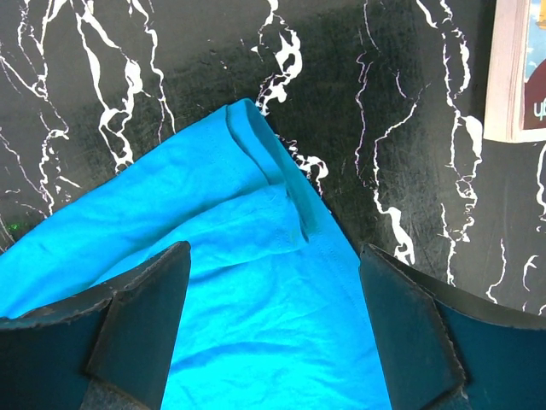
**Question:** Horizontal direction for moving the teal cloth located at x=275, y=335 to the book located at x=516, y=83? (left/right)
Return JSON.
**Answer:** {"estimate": "right"}

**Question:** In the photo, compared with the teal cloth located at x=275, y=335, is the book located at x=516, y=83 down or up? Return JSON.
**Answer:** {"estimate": "up"}

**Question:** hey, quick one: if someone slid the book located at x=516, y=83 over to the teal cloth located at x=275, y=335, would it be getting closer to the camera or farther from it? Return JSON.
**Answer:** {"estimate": "farther"}

